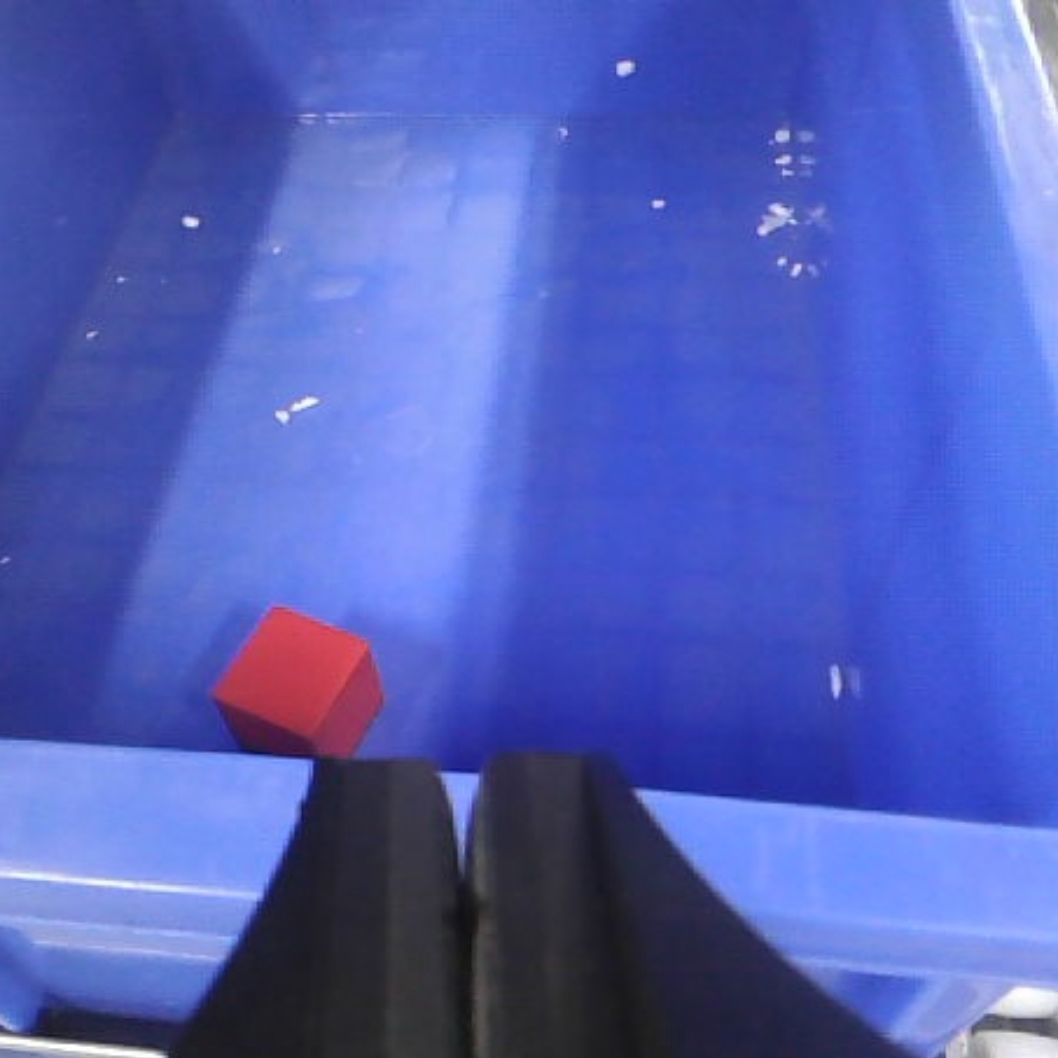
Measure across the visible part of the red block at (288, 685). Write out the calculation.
Physical span: about 4.7 cm
Endpoints: (235, 659), (369, 726)
Span in the image = sqrt((369 - 235)^2 + (726 - 659)^2) = 150 px
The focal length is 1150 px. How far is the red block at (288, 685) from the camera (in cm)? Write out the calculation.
Depth = focal length * physical span / span in the image = 1150 * 4.7 / 150 = 36.0 cm
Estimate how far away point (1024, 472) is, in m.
0.230
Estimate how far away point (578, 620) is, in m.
0.387
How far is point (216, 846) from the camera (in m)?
0.169
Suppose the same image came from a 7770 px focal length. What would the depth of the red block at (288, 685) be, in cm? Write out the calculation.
Depth = focal length * physical span / span in the image = 7770 * 4.7 / 150 = 243.5 cm
